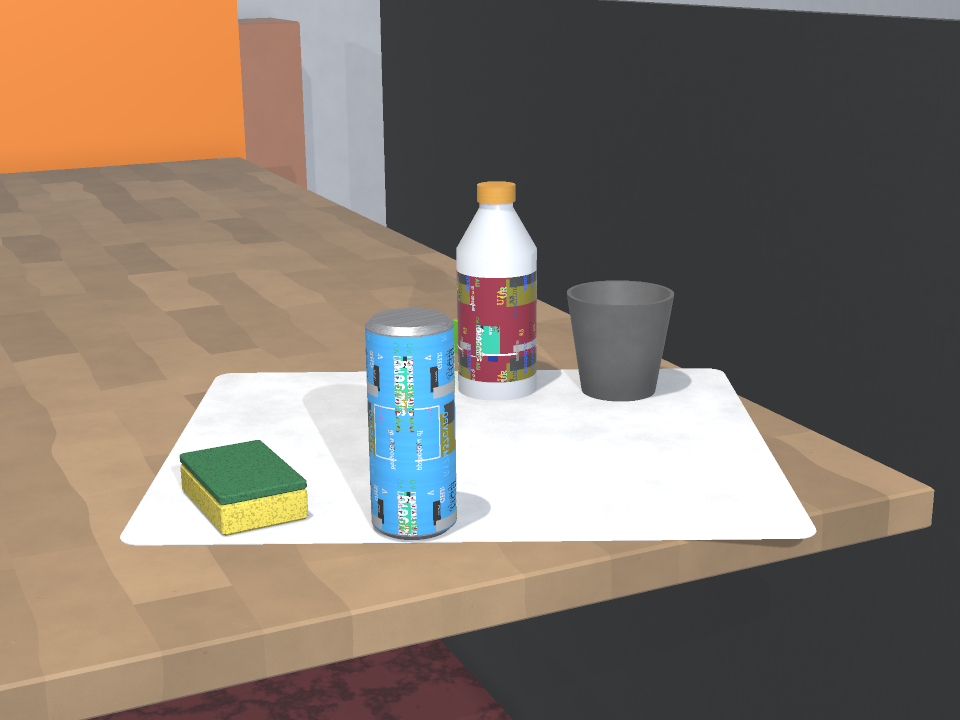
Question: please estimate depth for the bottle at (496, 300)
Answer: 42.0 inches

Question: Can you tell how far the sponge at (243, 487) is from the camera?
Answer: 33.4 inches

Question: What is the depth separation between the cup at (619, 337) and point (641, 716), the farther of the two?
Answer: 33.2 inches

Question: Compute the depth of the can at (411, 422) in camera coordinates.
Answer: 31.8 inches

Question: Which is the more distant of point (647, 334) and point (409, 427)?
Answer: point (647, 334)

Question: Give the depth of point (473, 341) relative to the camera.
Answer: 42.6 inches

